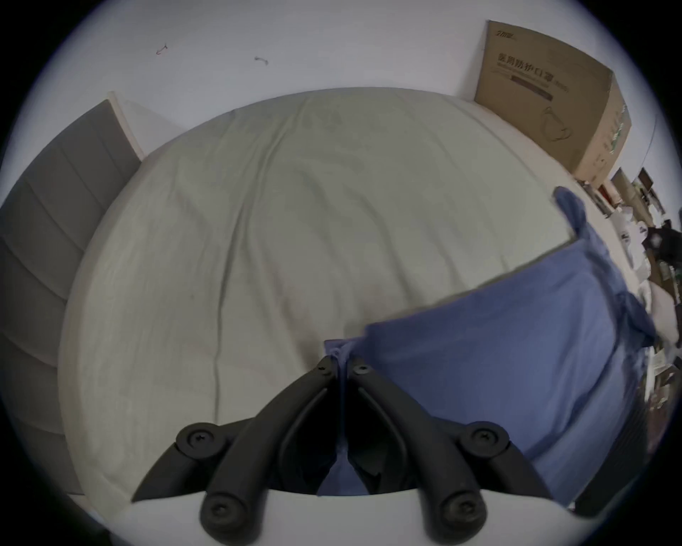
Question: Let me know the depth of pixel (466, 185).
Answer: 20.9 cm

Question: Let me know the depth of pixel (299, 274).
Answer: 15.6 cm

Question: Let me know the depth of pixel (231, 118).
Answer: 42.8 cm

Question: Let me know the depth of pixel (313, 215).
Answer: 18.6 cm

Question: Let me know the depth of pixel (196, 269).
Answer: 16.3 cm

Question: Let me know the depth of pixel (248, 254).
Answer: 16.8 cm

